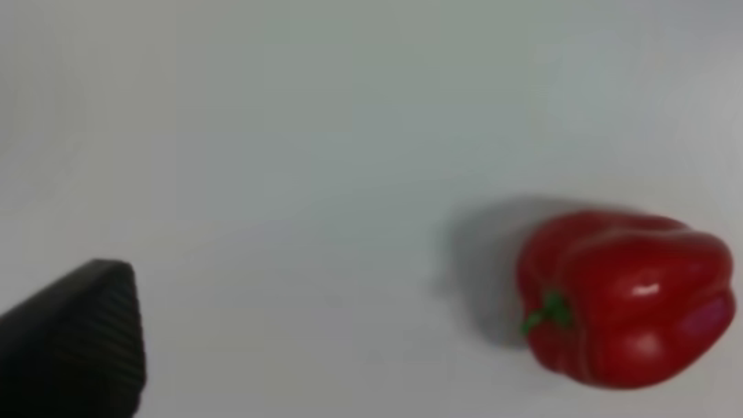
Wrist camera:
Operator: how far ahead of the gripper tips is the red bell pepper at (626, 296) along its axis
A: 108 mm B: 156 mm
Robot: B
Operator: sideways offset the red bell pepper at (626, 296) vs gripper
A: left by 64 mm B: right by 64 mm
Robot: B
